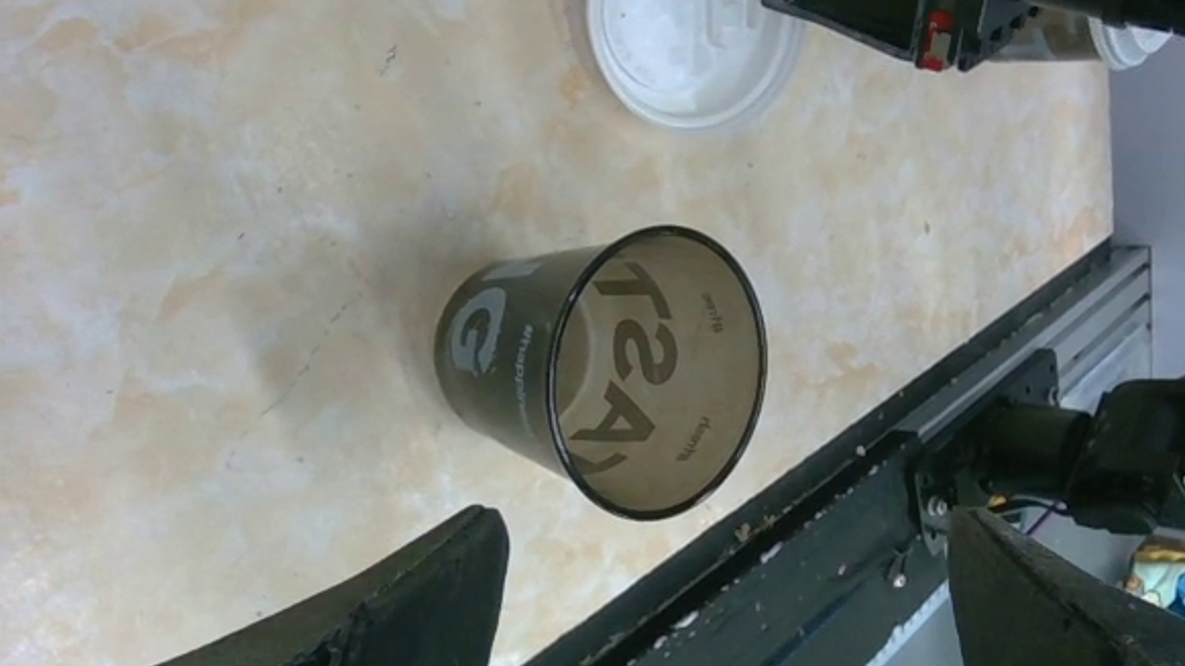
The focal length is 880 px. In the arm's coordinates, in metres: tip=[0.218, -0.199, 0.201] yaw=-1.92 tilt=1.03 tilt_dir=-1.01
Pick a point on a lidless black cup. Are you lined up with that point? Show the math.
Lidless black cup: pixel (603, 341)
Going straight down, the gripper lands at: (302, 421)
Gap right in the picture ~ 0.104 m
Gap up in the picture ~ 0.024 m
Picture right, in the arm's axes = (cos(yaw), sin(yaw)) = (cos(-1.92), sin(-1.92)) = (-0.342, -0.940)
Picture up, in the arm's axes = (-sin(yaw), cos(yaw)) = (0.940, -0.342)
Move = gap right * picture right + gap up * picture up = 0.104 * (-0.342, -0.940) + 0.024 * (0.940, -0.342) = (-0.013, -0.106) m
New position = tip + move = (0.218, -0.199) + (-0.013, -0.106) = (0.205, -0.305) m
Distance to move = sqrt((-0.013)**2 + (-0.106)**2) = 0.107 m
Lined up (within 0.02 m)? 0.107 >= 0.02, so no
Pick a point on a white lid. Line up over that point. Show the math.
White lid: pixel (693, 47)
Going straight down, the gripper lands at: (302, 421)
Gap right in the picture ~ 0.152 m
Gap up in the picture ~ 0.141 m
Picture right, in the arm's axes = (cos(yaw), sin(yaw)) = (cos(-1.92), sin(-1.92)) = (-0.342, -0.940)
Picture up, in the arm's axes = (-sin(yaw), cos(yaw)) = (0.940, -0.342)
Move = gap right * picture right + gap up * picture up = 0.152 * (-0.342, -0.940) + 0.141 * (0.940, -0.342) = (0.081, -0.191) m
New position = tip + move = (0.218, -0.199) + (0.081, -0.191) = (0.299, -0.390) m
Distance to move = sqrt(0.081**2 + (-0.191)**2) = 0.207 m
Lined up already (within 0.02 m)? 0.207 >= 0.02, so no
